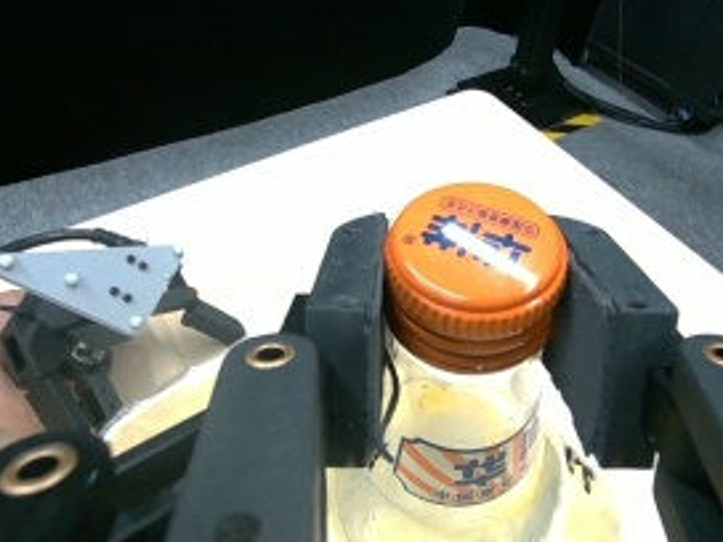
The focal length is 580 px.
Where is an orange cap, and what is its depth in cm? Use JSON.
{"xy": [474, 248], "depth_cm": 8.7}
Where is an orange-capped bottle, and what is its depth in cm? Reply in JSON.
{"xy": [447, 394], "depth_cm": 9.0}
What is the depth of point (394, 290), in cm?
8.6
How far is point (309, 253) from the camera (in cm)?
47.4
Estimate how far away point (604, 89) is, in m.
1.815
